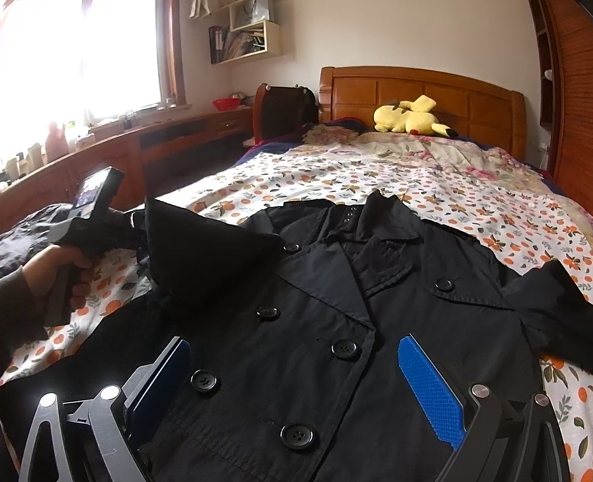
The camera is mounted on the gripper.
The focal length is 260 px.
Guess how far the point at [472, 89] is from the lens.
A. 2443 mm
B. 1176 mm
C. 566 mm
B
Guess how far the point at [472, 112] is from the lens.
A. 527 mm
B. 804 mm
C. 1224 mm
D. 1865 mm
C
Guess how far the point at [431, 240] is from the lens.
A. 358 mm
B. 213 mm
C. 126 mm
A
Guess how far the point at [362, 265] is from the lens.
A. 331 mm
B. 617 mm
A
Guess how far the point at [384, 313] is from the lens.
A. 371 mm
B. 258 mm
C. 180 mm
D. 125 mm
B
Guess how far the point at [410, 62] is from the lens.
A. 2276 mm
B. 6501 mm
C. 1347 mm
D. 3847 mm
C
